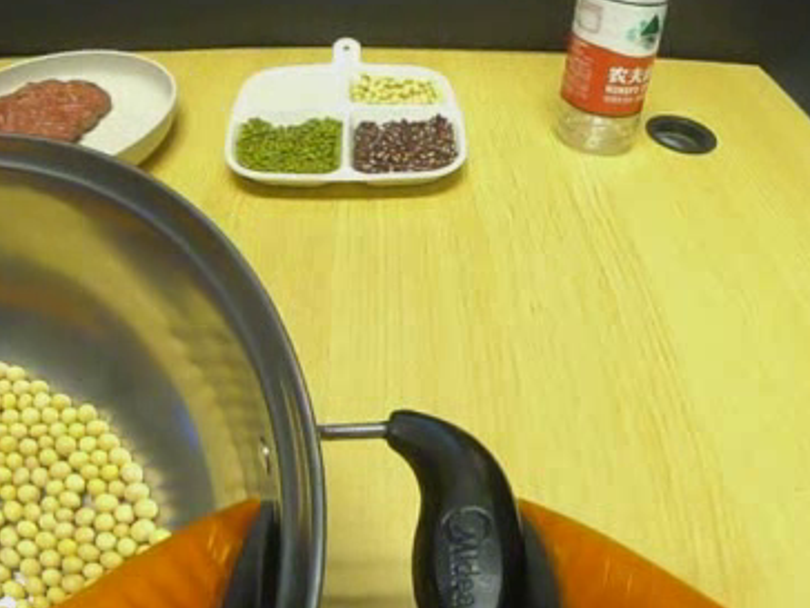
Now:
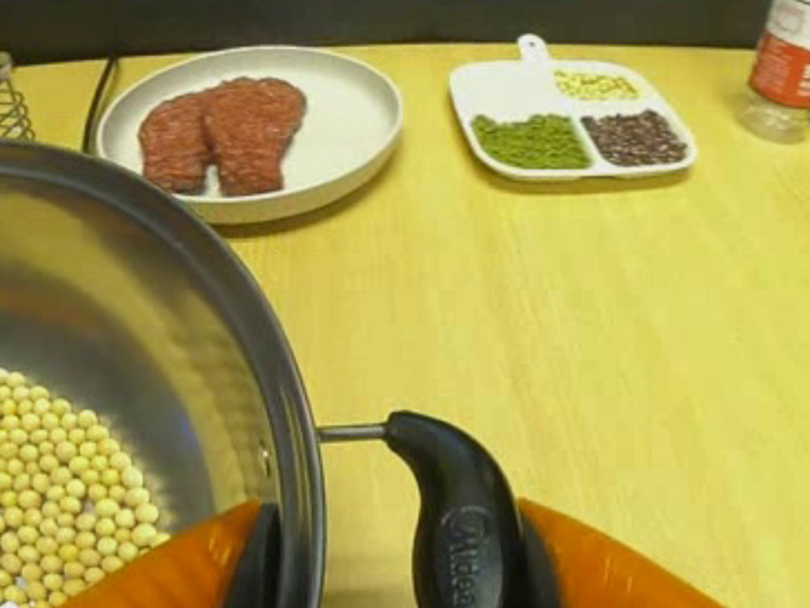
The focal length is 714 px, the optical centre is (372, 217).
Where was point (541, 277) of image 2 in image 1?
hidden
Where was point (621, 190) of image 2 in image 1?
[368, 197]
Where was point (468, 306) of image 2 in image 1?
hidden
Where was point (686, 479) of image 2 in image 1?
hidden
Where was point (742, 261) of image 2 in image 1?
[472, 278]
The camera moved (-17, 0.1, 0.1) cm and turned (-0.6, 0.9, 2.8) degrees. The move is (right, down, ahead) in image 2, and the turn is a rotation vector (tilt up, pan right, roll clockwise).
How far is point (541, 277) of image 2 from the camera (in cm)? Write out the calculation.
Match in image 1: hidden, so can't triangulate
Depth ≈ 38.4 cm
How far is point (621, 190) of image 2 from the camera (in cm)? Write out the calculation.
Match in image 1: (368, 197)
Lens distortion: too large to triangulate
Depth ≈ 44.6 cm
